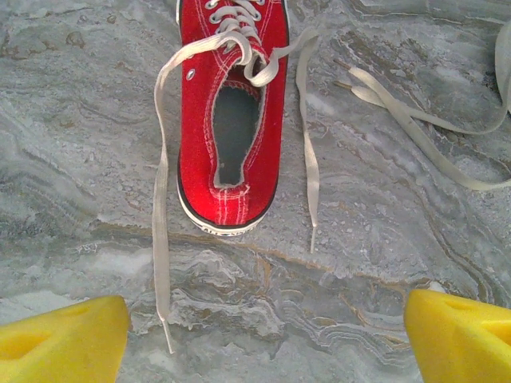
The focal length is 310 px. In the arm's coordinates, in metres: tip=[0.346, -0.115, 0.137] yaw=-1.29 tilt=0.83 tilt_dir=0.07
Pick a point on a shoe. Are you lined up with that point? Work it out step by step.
Shoe: pixel (235, 49)
Spot straight below the gripper: (223, 310)
Error right in the image ≈ -0.006 m (measured parallel to the ground, though from here the point appears right of the landing spot)
Error up in the image ≈ 0.146 m
Image right, in the arm's axes = (cos(yaw), sin(yaw)) = (cos(-1.29), sin(-1.29)) = (0.277, -0.961)
Image up, in the arm's axes = (-sin(yaw), cos(yaw)) = (0.961, 0.277)
Move = error right × image right + error up × image up = -0.006 × (0.277, -0.961) + 0.146 × (0.961, 0.277) = (0.139, 0.046) m
Goal = tip + move = (0.346, -0.115) + (0.139, 0.046) = (0.485, -0.069) m
Length of the move = √(0.139² + 0.046²) = 0.146 m
Lined up (within 0.02 m)? 0.146 ≥ 0.02, so no
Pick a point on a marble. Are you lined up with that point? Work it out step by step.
Marble: pixel (267, 310)
Spot straight below the gripper: (223, 310)
Error right in the image ≈ 0.029 m
Error up in the image ≈ 0.000 m
Image right, in the arm's axes = (cos(yaw), sin(yaw)) = (cos(-1.29), sin(-1.29)) = (0.277, -0.961)
Image up, in the arm's axes = (-sin(yaw), cos(yaw)) = (0.961, 0.277)
Move = error right × image right + error up × image up = 0.029 × (0.277, -0.961) + 0.000 × (0.961, 0.277) = (0.008, -0.028) m
Goal = tip + move = (0.346, -0.115) + (0.008, -0.028) = (0.354, -0.143) m
Length of the move = √(0.008² + (-0.028)²) = 0.029 m
Lined up (within 0.02 m)? 0.029 ≥ 0.02, so no
